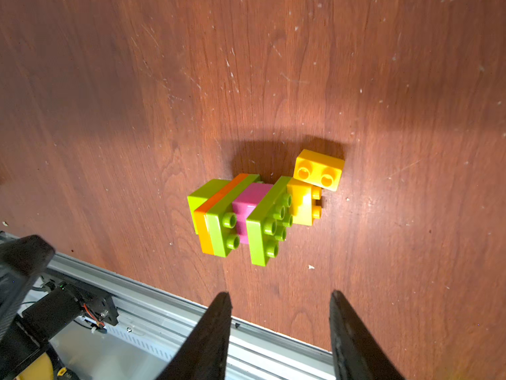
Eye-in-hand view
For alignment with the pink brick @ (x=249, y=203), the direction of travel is left.
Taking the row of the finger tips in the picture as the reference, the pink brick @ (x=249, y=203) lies above it.
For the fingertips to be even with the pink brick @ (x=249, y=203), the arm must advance 67mm.
